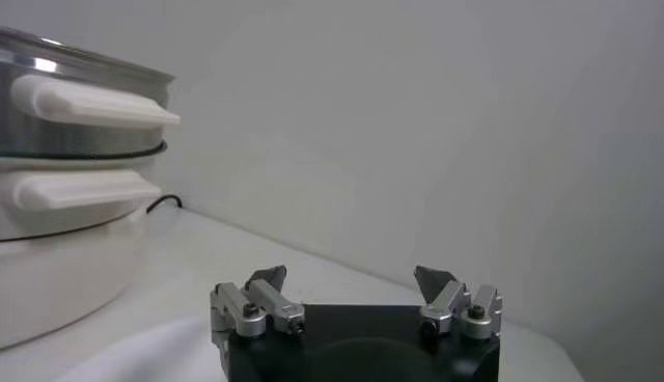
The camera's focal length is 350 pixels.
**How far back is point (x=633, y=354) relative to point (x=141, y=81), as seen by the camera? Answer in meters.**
Point (x=633, y=354) is farther by 0.185m.

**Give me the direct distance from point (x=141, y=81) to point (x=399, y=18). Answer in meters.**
Close to 0.355m.

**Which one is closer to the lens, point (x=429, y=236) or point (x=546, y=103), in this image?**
Point (x=546, y=103) is nearer.

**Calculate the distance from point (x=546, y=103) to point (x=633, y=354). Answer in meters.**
It's about 0.351m.

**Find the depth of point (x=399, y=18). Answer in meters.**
0.476m, roughly.

